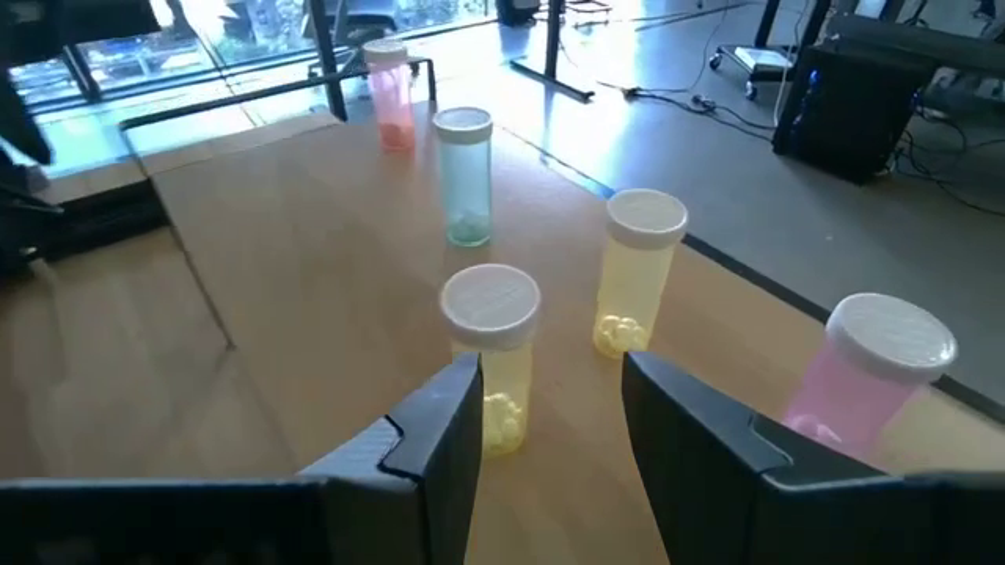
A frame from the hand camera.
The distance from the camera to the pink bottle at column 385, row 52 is 29.5 cm.
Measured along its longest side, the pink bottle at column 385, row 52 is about 6.7 cm.
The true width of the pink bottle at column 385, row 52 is 2.3 cm.
